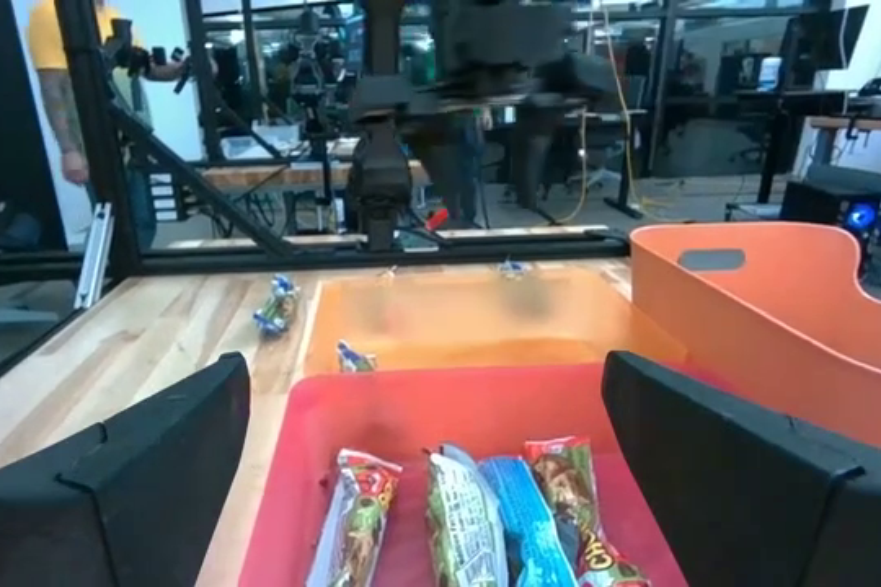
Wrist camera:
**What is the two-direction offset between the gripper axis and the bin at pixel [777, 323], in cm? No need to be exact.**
right 18; down 5

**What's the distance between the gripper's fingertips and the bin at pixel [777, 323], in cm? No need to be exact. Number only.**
23

